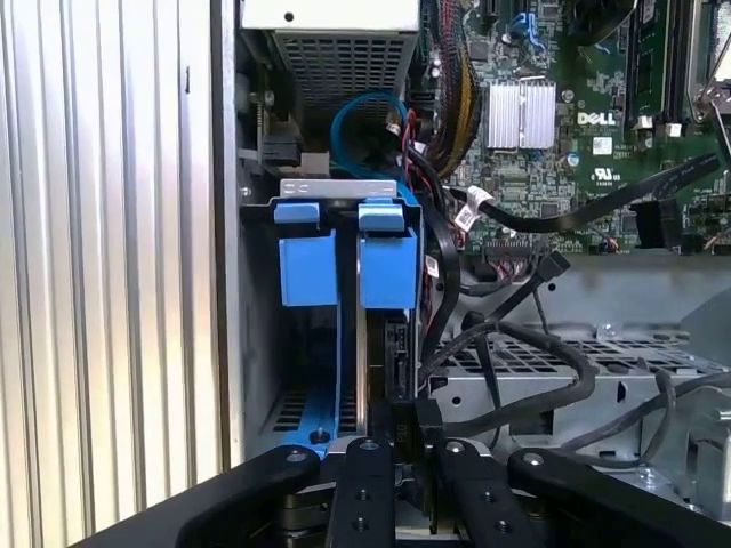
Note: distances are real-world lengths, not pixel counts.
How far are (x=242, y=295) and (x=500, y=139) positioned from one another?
0.689 ft

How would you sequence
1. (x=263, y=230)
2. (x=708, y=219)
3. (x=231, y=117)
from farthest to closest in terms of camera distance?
(x=708, y=219), (x=263, y=230), (x=231, y=117)

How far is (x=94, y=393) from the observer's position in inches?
13.01

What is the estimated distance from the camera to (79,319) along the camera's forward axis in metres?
0.33

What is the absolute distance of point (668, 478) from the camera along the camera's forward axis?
0.22m

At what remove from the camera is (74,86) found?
0.31m

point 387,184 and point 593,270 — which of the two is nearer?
point 387,184

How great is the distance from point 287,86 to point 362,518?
6.89 inches

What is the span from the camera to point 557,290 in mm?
328

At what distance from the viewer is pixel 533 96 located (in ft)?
0.96

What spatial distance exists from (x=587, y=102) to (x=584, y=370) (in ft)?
0.60

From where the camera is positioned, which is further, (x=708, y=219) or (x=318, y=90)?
(x=708, y=219)

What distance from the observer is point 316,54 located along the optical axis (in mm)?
176

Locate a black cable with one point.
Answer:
[452,281]

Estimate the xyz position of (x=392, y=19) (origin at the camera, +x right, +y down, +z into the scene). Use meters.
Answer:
(0.009, -0.090, 0.156)

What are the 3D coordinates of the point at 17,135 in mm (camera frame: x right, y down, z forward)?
(-245, -101, 314)

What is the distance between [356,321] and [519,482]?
0.09m

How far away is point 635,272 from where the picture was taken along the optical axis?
327 millimetres
